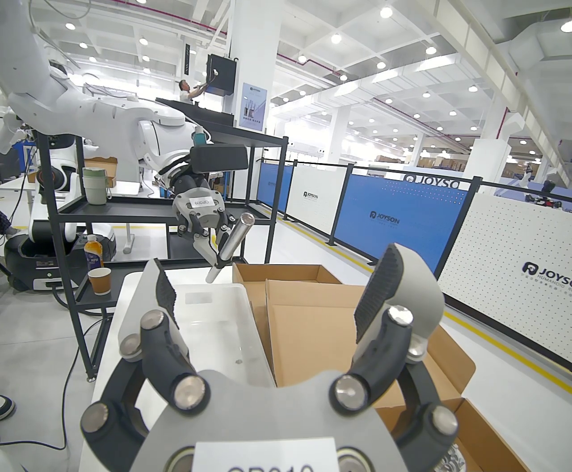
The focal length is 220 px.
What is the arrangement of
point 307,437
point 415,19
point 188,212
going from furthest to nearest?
point 415,19, point 188,212, point 307,437

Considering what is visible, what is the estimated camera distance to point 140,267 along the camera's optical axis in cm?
105.2

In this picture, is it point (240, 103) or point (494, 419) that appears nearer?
point (494, 419)

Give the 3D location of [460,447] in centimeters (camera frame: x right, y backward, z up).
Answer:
(27.5, -28.1, -33.1)

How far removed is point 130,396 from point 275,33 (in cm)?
297.8

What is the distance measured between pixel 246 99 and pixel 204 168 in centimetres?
239.3

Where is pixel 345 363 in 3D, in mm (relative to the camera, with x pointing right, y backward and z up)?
(103, -330, -211)

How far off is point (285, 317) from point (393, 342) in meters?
0.355

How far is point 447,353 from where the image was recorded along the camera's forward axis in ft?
1.154

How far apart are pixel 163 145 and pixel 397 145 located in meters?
6.097

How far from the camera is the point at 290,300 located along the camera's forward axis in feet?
1.426

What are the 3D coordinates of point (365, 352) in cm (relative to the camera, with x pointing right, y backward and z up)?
(2.7, -6.7, -3.9)

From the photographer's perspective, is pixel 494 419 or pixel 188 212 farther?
pixel 494 419

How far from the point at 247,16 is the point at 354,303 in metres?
2.810

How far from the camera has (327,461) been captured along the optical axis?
4.2 centimetres

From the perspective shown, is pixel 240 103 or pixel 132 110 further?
pixel 240 103

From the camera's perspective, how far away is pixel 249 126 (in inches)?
94.47

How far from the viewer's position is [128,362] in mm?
71

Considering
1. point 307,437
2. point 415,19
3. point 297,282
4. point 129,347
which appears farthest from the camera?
point 415,19

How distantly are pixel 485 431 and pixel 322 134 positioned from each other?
5664 mm

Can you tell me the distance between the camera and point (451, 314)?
60.87 inches

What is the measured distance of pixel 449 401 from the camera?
29.8 cm

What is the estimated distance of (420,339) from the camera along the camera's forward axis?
74mm
